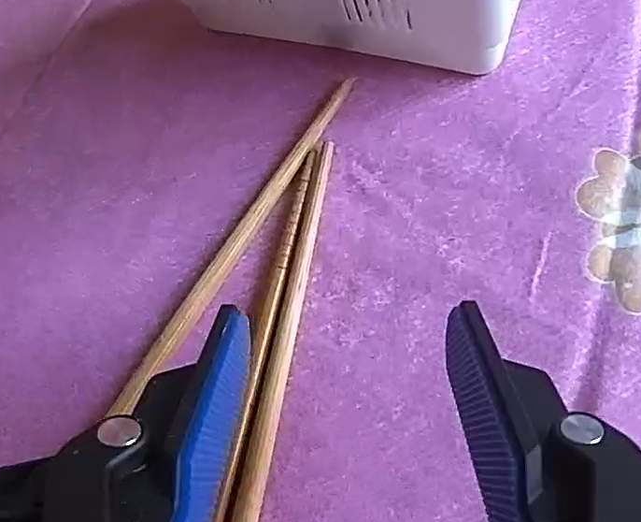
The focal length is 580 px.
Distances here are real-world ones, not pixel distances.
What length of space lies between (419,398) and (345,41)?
128mm

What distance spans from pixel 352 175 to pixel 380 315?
4.9cm

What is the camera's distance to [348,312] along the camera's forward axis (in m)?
0.17

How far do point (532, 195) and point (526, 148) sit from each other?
1.7cm

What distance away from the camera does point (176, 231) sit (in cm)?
19.9

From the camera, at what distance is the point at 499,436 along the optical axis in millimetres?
83

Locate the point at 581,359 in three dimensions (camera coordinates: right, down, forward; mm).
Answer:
(73, 30, 150)

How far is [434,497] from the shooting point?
0.15 metres

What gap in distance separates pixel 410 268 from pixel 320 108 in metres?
0.07

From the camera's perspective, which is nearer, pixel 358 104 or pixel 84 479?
pixel 84 479

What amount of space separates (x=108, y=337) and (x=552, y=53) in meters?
0.19

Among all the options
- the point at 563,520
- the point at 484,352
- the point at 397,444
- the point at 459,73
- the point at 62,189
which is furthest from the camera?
the point at 62,189

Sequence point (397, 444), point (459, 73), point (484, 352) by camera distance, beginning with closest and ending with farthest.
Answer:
1. point (484, 352)
2. point (397, 444)
3. point (459, 73)

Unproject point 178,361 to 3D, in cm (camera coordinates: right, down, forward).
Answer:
(-4.5, 3.3, 18.0)

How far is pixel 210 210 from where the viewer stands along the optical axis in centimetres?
19.9

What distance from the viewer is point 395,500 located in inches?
5.88

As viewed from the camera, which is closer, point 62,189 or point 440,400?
point 440,400

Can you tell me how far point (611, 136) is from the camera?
6.67 inches

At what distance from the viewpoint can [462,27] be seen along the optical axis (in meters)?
0.17

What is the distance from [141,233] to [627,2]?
207 mm

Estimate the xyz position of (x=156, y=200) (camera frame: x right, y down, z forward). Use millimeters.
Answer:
(-61, -21, 207)

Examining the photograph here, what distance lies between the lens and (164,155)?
0.701 feet

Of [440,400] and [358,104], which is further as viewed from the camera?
[358,104]
